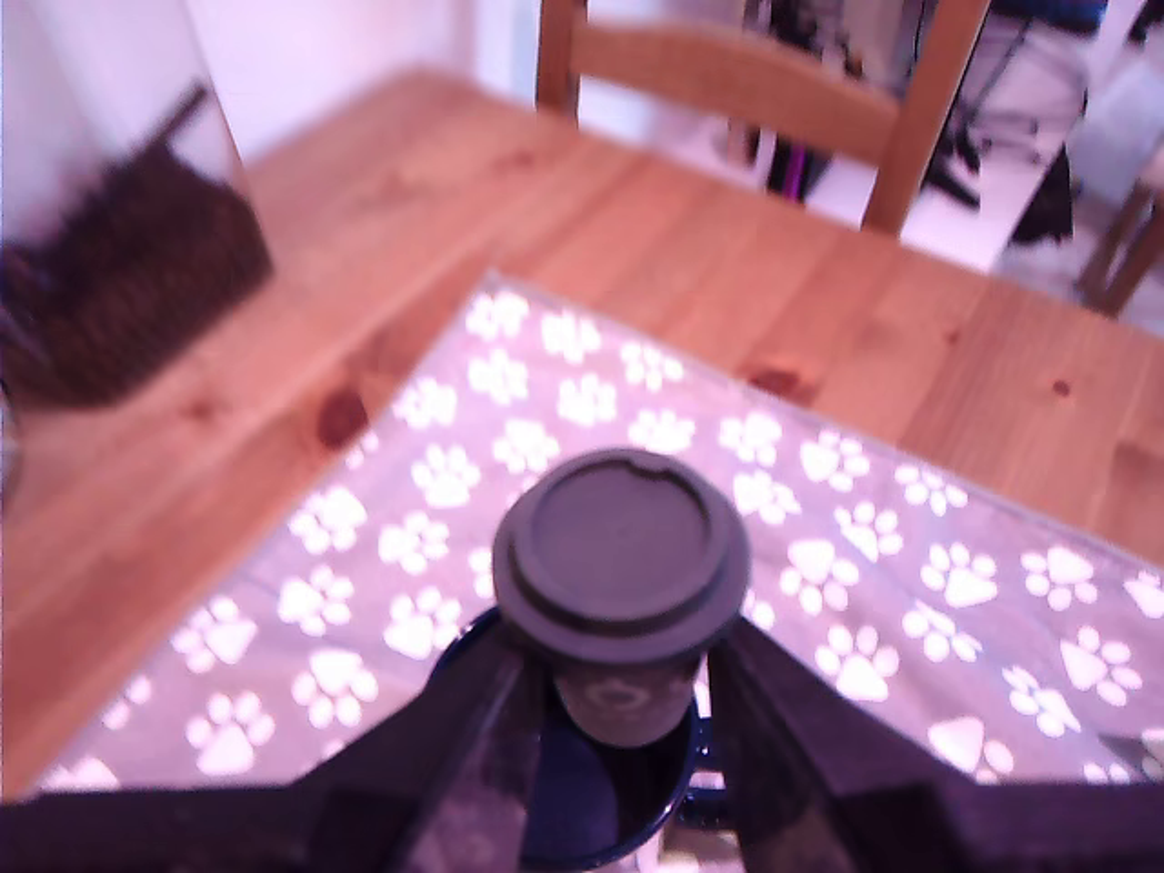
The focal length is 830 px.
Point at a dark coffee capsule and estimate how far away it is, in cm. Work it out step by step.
Position in the image: (619, 570)
Opposite edges: (531, 490), (699, 658)
Apparent span = √((699 − 531)² + (658 − 490)²) = 238 px
Real span ≈ 3.0 cm
Depth = focal length × real span / apparent span = 830 × 3.0 / 238 = 10.5 cm
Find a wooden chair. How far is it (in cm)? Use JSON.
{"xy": [764, 75], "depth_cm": 63.4}
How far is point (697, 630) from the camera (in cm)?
9.7
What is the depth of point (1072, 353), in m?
0.472
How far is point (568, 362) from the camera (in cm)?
45.4
